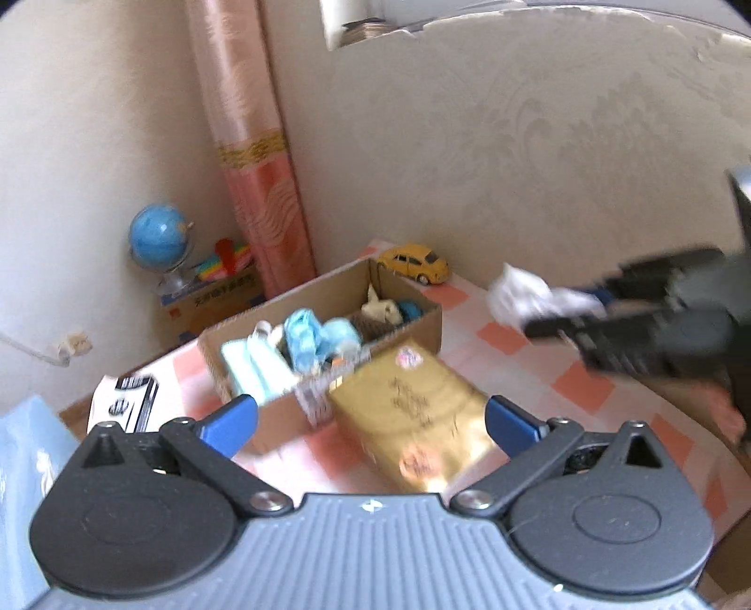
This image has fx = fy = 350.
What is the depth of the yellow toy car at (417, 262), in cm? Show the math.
Real span ≈ 10.3 cm
Endpoints: (388, 249), (449, 278)
Span in pixels = √((449 - 388)² + (278 - 249)²) = 68 px
Depth = focal length × real span / span in pixels = 350 × 10.3 / 68 = 53.0 cm
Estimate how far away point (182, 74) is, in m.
0.829
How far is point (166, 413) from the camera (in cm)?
36.3
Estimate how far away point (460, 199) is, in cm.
44.0
